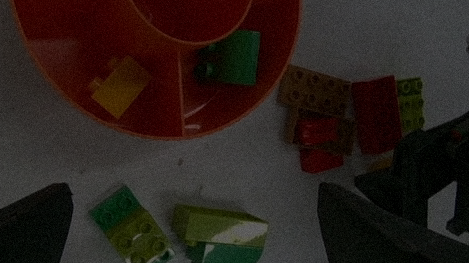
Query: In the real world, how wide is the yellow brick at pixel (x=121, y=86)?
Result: 1.9 centimeters
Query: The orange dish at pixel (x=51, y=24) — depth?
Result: 24.7 centimeters
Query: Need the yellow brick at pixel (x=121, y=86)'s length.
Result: 3.1 centimeters
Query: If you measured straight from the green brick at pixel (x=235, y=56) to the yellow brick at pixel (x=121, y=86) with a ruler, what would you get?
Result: 6.7 centimeters
